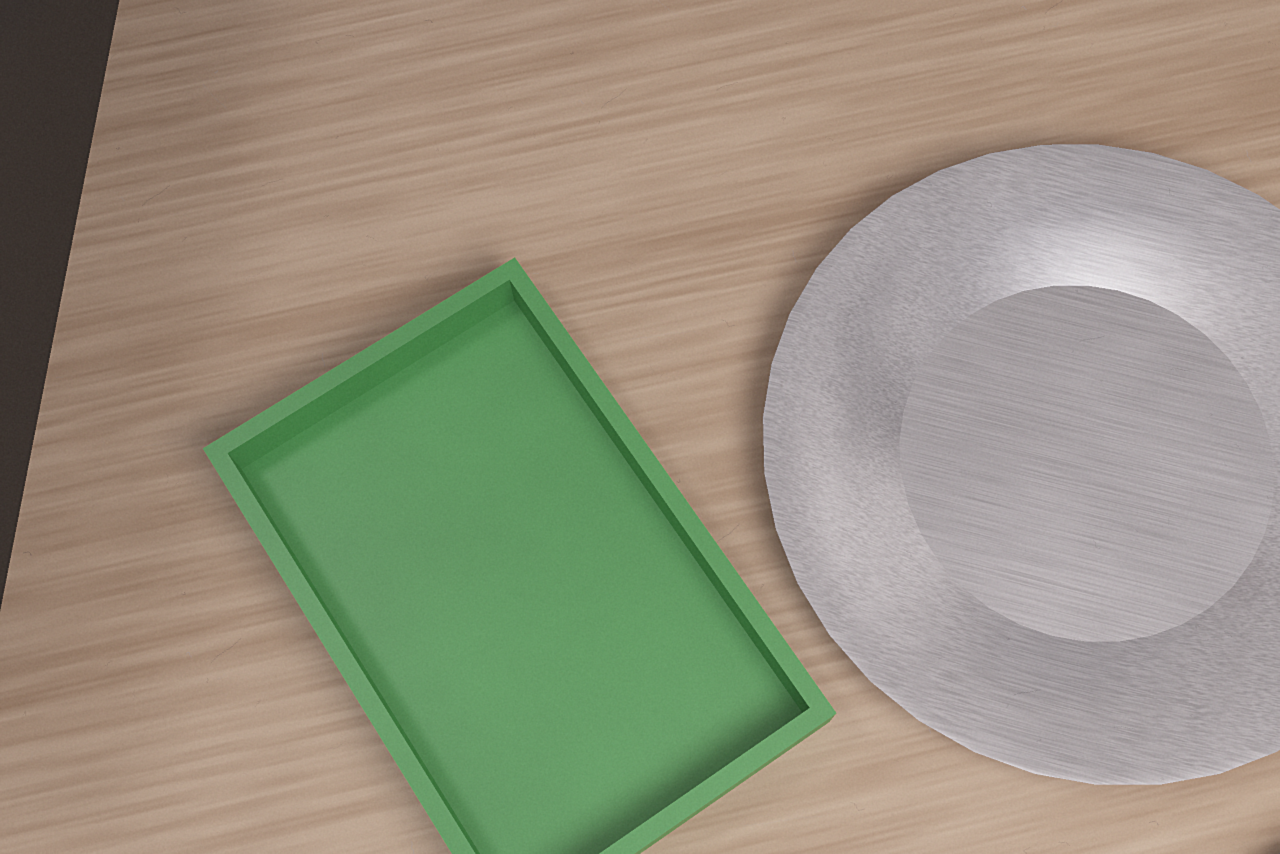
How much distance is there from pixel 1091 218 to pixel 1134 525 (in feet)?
0.340

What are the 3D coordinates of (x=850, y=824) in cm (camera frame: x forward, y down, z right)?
(48.2, 12.0, 6.4)

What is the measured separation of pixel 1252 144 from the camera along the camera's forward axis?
55.0 centimetres

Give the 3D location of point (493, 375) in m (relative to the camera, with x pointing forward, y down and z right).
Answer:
(0.524, -0.017, -0.048)

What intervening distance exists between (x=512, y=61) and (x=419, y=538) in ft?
0.575

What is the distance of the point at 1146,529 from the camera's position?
0.505m

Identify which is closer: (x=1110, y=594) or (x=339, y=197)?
(x=1110, y=594)

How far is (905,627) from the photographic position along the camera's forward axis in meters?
0.487

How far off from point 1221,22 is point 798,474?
0.760 ft

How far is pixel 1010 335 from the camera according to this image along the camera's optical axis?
1.723 ft

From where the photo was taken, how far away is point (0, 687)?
497 millimetres

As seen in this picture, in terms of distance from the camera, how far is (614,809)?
481mm

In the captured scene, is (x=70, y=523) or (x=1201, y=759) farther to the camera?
(x=70, y=523)

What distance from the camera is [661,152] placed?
1.809 ft

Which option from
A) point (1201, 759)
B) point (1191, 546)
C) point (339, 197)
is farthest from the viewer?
point (339, 197)

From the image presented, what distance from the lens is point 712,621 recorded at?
49.8 centimetres

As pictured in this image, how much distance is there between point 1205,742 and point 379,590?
0.836 feet
